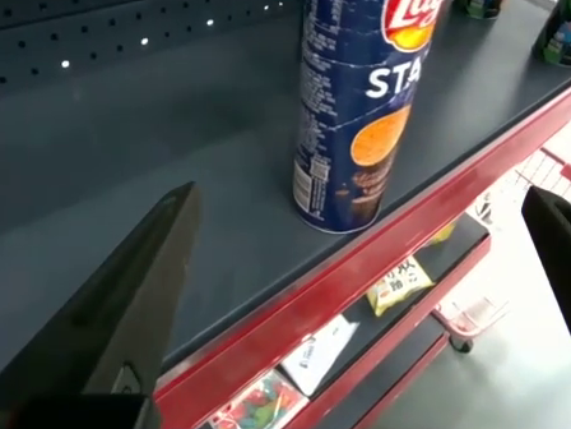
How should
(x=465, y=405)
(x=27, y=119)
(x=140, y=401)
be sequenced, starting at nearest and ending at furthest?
(x=140, y=401)
(x=27, y=119)
(x=465, y=405)

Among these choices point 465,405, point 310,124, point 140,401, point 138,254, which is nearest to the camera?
point 140,401

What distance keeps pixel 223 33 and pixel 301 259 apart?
315 millimetres

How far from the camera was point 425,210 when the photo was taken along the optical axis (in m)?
0.323

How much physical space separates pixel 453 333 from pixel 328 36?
1.087 meters

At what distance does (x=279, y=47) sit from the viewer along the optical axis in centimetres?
46.1

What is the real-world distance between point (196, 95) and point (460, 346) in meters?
1.124

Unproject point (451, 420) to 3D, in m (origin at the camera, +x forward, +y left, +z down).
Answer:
(1.094, -0.459, 0.569)

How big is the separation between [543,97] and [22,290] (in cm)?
49.0

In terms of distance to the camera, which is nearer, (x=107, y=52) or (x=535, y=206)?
(x=535, y=206)

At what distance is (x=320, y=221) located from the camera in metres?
0.293

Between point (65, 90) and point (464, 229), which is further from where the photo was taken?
point (464, 229)

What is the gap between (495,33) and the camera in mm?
515

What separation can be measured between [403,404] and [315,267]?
1011mm

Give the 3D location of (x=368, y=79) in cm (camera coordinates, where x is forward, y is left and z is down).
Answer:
(21.6, -4.4, -7.1)

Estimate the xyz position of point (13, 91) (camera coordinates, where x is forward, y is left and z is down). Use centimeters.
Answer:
(38.7, 23.3, -10.6)

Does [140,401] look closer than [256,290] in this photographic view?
Yes

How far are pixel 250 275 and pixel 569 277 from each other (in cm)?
19.6

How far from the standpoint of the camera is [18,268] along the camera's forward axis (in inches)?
10.73

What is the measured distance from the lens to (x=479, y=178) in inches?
14.36

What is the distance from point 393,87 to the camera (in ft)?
0.725

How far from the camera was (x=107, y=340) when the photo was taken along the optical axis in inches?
3.00

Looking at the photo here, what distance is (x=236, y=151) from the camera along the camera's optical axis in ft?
1.142
